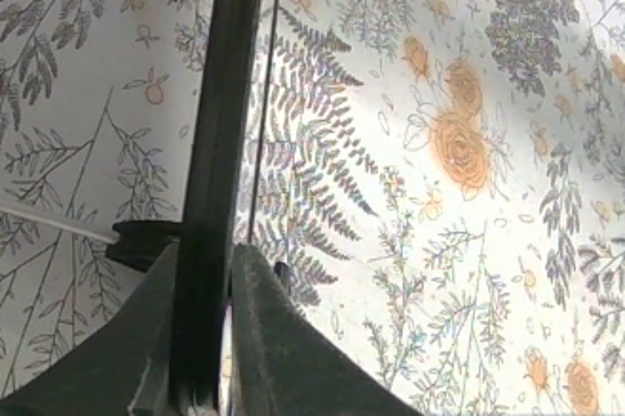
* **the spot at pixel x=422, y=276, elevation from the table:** 0.0 in
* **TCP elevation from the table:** 5.3 in
